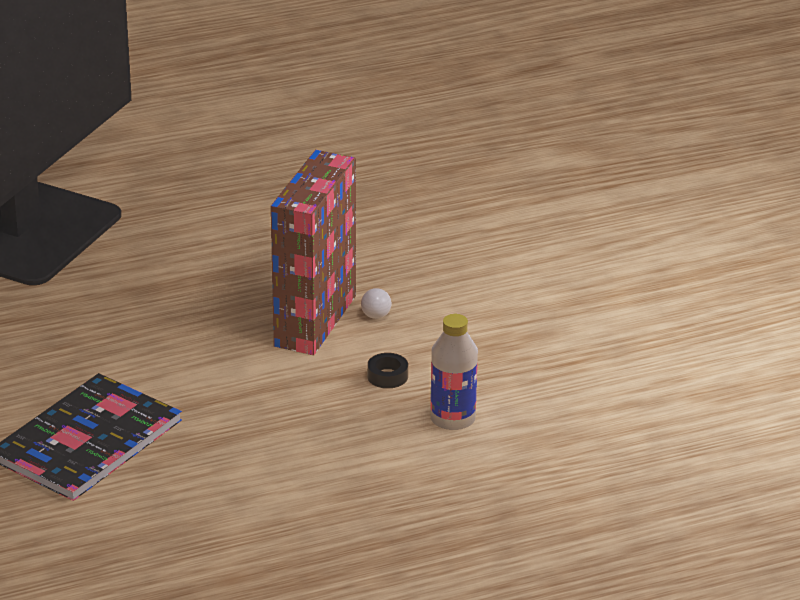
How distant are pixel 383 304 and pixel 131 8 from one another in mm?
973

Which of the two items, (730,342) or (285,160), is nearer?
(730,342)

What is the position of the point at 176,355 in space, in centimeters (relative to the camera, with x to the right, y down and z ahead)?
(-28.6, 7.1, 324.9)

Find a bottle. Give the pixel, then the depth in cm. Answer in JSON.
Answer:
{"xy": [454, 376], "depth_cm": 307.6}

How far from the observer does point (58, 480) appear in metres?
3.008

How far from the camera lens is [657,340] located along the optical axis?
3286 mm

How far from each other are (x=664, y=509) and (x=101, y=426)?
691 millimetres

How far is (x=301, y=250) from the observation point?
124.70 inches

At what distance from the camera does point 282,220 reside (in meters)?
3.153

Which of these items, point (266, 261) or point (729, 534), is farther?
point (266, 261)

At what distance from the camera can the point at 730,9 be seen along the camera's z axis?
406.3cm

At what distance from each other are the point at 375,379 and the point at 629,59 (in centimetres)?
95.1

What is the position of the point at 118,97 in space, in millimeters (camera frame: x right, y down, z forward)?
(-398, -286, 3587)

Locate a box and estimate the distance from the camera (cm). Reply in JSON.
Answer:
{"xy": [313, 251], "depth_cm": 316.4}

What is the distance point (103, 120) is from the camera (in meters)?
3.567

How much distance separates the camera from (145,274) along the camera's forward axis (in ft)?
11.171

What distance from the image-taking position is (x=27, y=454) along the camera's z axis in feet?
10.005

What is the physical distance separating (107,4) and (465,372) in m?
0.806

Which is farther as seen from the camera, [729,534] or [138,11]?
[138,11]
